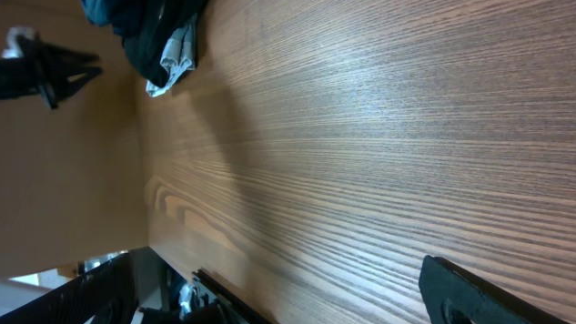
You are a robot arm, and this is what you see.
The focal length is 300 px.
Q: How far into the scene is point [65, 60], counting from the camera in m? Number only.
A: 0.460
Q: Which sits closer to the camera, point [232, 221] or point [26, 20], in this frame?
A: point [232, 221]
Q: what is the distance from camera to point [484, 242] minus the distance to point [45, 309]
I need it in m. Number only.
A: 0.151
